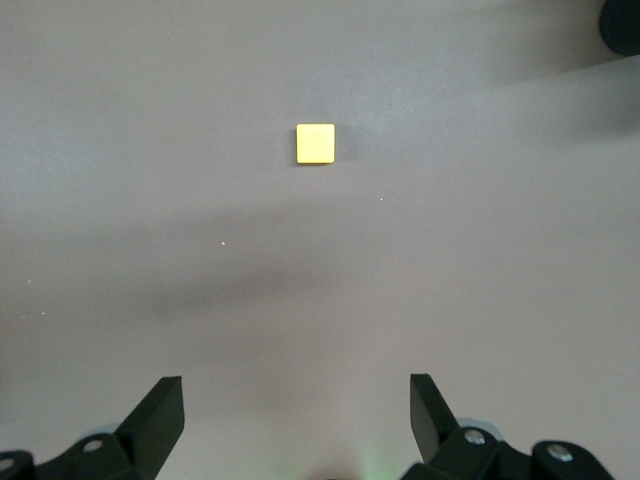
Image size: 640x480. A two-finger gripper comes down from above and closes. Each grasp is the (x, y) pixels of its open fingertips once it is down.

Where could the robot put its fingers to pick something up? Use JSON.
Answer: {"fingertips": [[291, 144], [340, 144]]}

